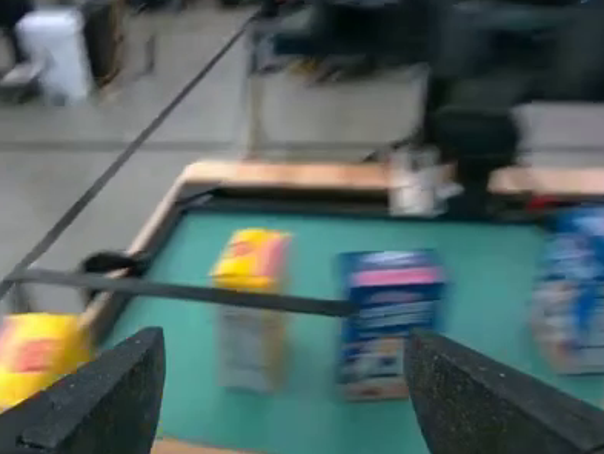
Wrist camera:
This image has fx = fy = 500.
The left/right gap between the gripper fingers and the box at (392, 279) measures 9.3 cm to the right.
The box at (392, 279) lies ahead of the gripper tips, along the gripper axis, by 22.2 cm.
